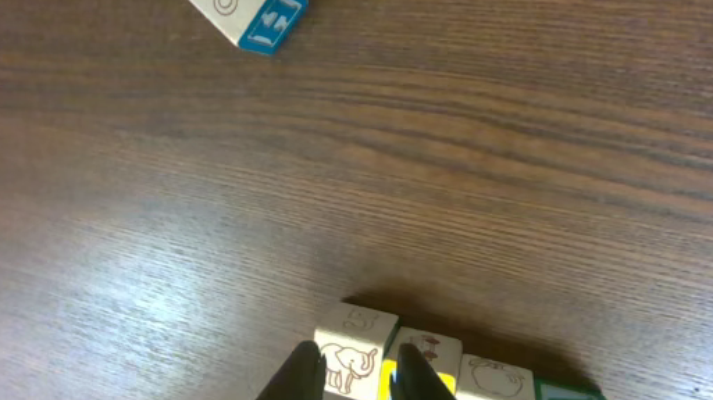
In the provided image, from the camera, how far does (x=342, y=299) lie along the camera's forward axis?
0.715 ft

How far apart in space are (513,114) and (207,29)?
0.478 feet

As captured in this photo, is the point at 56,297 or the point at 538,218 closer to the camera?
the point at 538,218

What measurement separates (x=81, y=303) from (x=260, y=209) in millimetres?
144

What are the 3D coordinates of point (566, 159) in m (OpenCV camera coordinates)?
(0.082, -0.016, 0.176)

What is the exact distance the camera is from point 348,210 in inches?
8.21

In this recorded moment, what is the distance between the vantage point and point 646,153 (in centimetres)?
16.8

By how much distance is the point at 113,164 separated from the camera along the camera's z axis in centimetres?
24.6

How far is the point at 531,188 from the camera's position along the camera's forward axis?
18.2 centimetres

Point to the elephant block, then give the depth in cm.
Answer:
(356, 338), 18.7 cm

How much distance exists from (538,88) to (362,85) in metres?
0.072

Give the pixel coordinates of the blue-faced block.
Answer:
[248, 0]

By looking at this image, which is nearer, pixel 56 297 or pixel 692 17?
pixel 692 17

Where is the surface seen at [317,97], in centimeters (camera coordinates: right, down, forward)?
(-1.8, -4.6, 20.3)

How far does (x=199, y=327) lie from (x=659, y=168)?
0.757 ft

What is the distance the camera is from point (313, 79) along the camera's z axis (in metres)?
0.202

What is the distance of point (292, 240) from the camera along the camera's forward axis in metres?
0.220

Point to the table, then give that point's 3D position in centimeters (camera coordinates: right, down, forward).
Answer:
[538, 134], at (7.2, -2.6, 17.8)

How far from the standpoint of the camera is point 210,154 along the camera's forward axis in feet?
0.742

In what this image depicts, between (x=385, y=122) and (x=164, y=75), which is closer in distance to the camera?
(x=385, y=122)
